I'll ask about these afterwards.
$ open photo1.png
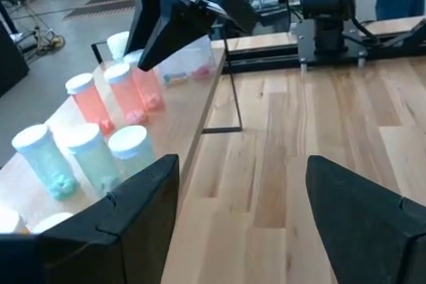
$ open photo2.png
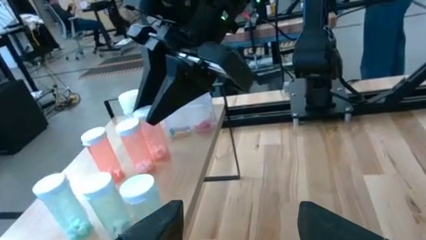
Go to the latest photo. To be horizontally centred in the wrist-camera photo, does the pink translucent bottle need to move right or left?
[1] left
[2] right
[2] right
